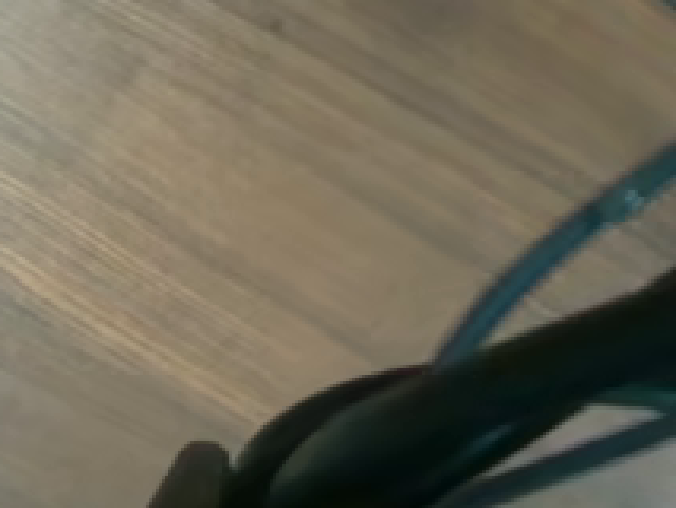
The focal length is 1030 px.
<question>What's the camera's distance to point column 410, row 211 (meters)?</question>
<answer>Around 0.419 meters.</answer>
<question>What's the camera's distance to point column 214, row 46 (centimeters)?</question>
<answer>Around 39.2 centimeters.</answer>
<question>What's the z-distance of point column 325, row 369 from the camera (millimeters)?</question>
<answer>Around 414 millimeters.</answer>
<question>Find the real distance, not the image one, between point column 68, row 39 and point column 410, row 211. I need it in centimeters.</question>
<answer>Around 15.1 centimeters.</answer>
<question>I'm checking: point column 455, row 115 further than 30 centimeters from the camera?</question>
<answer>Yes.</answer>
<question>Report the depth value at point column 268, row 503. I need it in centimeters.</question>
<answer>Around 8.5 centimeters.</answer>
